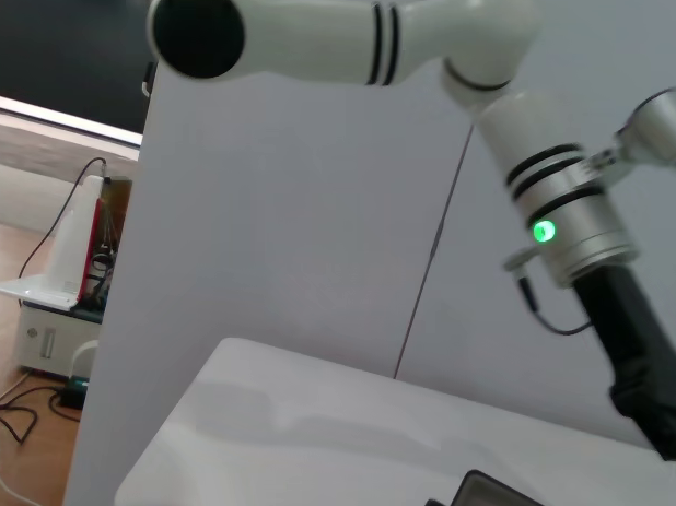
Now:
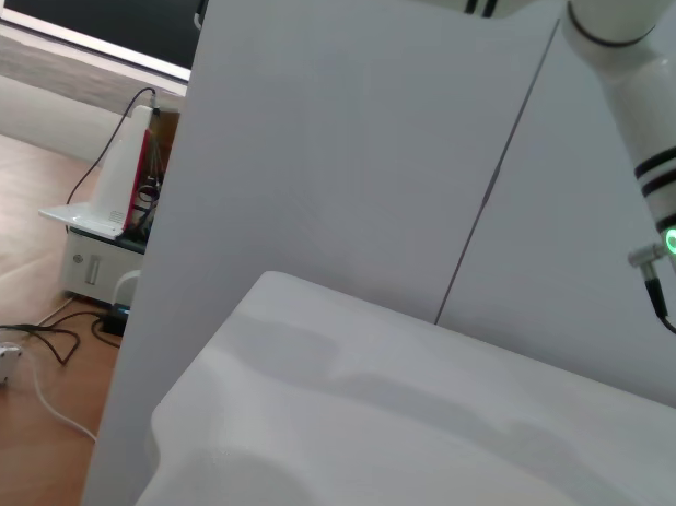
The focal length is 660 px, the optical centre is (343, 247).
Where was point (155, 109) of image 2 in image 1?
[106, 178]
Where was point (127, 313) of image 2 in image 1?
[85, 385]
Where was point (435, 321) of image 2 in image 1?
[394, 376]
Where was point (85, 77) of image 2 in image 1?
[34, 146]
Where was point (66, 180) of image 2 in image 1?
[17, 253]
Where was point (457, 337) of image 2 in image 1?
[415, 388]
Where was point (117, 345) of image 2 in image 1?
[77, 420]
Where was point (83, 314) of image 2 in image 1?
[40, 389]
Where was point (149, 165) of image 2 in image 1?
[102, 234]
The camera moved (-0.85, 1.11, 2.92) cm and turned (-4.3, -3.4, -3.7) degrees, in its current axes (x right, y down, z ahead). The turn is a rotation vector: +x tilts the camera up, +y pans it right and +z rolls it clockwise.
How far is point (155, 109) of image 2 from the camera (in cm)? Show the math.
Match in image 1: (106, 178)
Lens distortion: small
With the camera's turn undone = (106, 178) rotated by (4.3, 3.4, 3.7) degrees = (153, 115)
Disparity in y = 115 - 109 = 6 px, too small to triangulate
Depth by eye ≈ 208.6 cm
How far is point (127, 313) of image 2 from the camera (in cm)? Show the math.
Match in image 1: (85, 385)
Lens distortion: small
With the camera's turn undone = (85, 385) rotated by (4.3, 3.4, 3.7) degrees = (125, 317)
Disparity in y = 317 - 313 = 4 px, too small to triangulate
Depth by eye ≈ 217.5 cm
